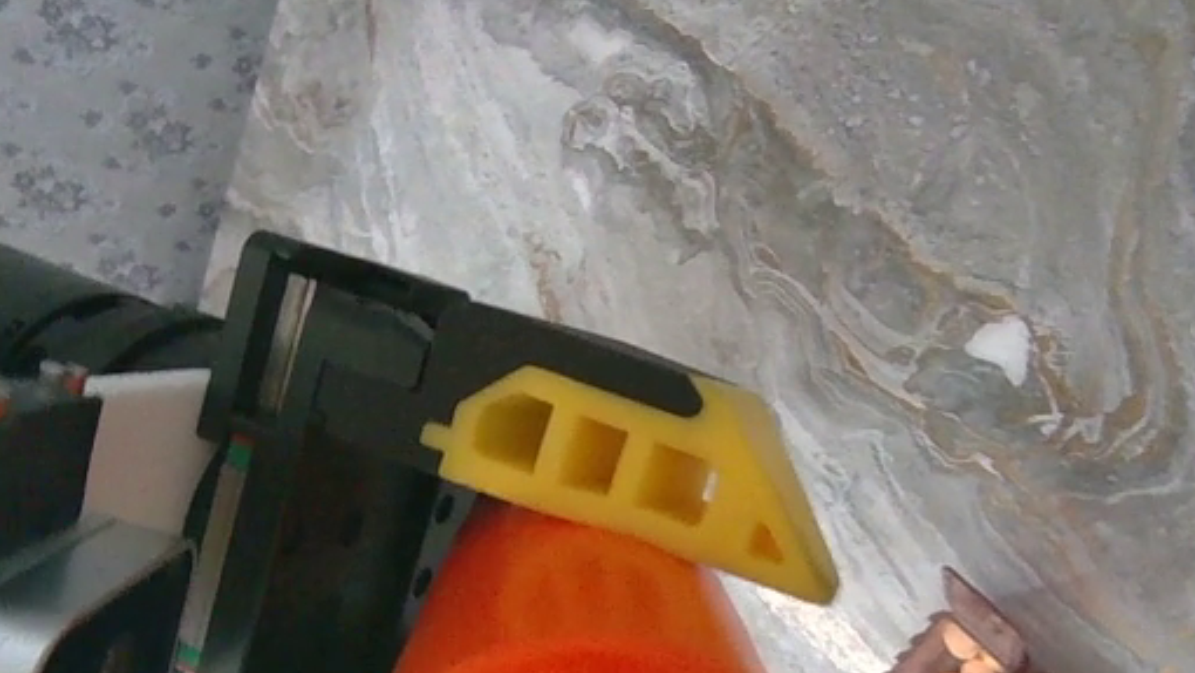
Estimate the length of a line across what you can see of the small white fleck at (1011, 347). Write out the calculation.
Actual size ≈ 1.8 cm
Opposite edges: (981, 326), (1029, 360)
Size in the image = √((1029 - 981)² + (360 - 326)²) = 59 px
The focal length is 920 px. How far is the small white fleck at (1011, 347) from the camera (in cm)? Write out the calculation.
Depth = focal length × actual size / size in the image = 920 × 1.8 / 59 = 28.1 cm
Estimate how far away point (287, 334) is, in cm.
14.2
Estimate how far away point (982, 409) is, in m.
0.294
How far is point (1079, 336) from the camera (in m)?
0.274
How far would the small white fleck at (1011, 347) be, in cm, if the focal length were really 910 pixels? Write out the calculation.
Depth = focal length × actual size / size in the image = 910 × 1.8 / 59 = 27.8 cm
